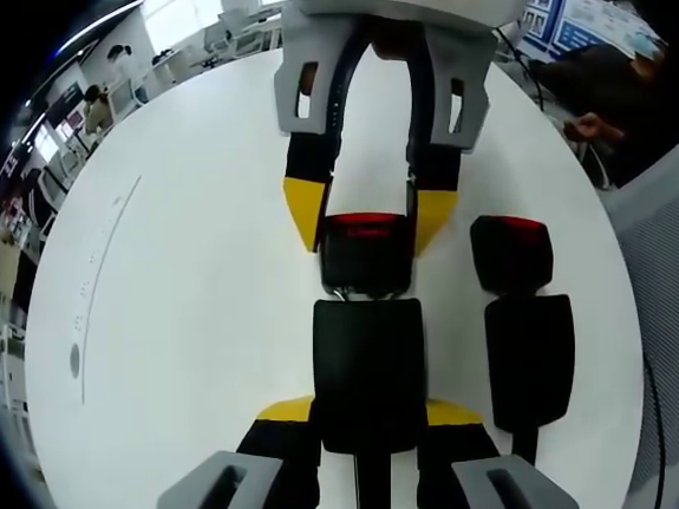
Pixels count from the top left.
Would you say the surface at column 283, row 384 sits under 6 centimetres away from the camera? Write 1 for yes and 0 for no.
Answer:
0
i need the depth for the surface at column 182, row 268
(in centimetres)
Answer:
Around 17.2 centimetres.
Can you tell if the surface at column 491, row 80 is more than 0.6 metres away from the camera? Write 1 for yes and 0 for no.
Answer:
0
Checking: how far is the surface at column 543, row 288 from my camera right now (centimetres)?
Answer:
Around 13.2 centimetres.
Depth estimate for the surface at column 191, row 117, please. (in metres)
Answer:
Around 0.301 metres.
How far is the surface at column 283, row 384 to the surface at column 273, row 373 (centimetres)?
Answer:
Around 0.9 centimetres.
